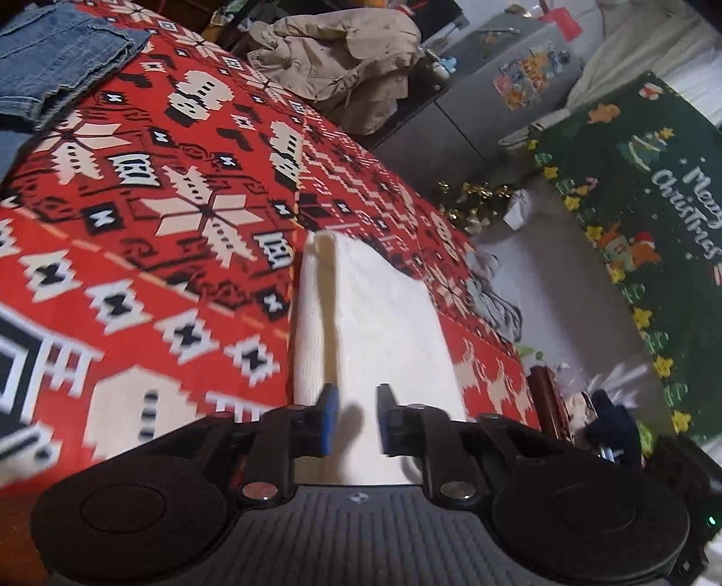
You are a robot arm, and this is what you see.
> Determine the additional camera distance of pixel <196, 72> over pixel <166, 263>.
110 mm
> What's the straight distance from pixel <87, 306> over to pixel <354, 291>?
163 mm
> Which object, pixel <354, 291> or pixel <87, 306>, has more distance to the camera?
Pixel <354, 291>
